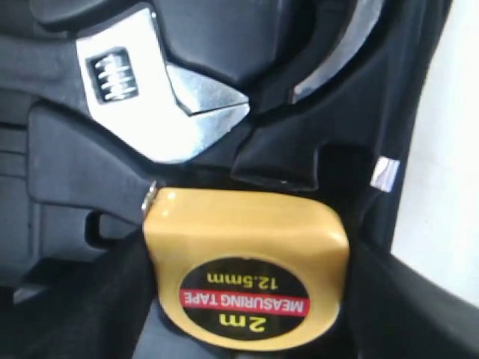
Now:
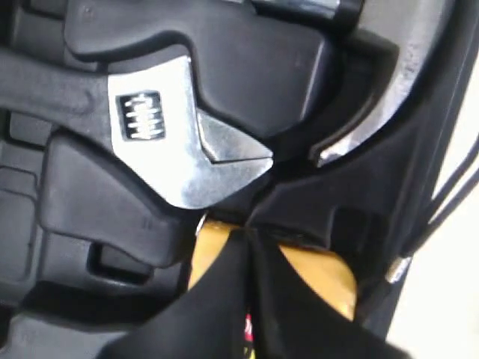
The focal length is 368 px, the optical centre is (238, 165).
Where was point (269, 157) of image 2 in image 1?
[246, 102]
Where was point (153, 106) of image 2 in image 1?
[122, 64]
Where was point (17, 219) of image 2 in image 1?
[14, 201]
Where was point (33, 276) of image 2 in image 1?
[36, 255]
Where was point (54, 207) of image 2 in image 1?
[40, 177]
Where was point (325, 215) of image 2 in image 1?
[308, 154]
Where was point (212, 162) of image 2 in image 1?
[189, 114]
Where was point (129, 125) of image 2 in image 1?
[102, 87]
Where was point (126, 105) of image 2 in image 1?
[96, 66]
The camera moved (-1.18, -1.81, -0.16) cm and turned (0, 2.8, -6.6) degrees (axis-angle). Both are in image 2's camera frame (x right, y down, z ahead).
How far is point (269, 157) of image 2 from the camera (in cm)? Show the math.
In image 1: (246, 102)
Lens distortion: small
Without the rotation = (246, 102) rotated by (0, -2.8, 6.6) degrees = (235, 102)
Shift in y = 102 - 157 = -55 px
Pixels from centre = 102 - 165 = -63 px
Depth = (focal length × move down - pixels from centre × move ahead) / shift = (368 × (-1.81) - (-63) × (-0.16)) / (-55) = (-666.08 - 10.08) / (-55) = -676.16 / (-55) = 12.3 cm
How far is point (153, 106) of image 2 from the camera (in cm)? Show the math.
In image 1: (122, 64)
Lens distortion: small
Without the rotation = (122, 64) rotated by (0, -2.8, 6.6) degrees = (115, 48)
Shift in y = 48 - 106 = -58 px
Pixels from centre = 48 - 165 = -117 px
Depth = (focal length × move down - pixels from centre × move ahead) / shift = (368 × (-1.81) - (-117) × (-0.16)) / (-58) = (-666.08 - 18.72) / (-58) = -684.8 / (-58) = 11.8 cm
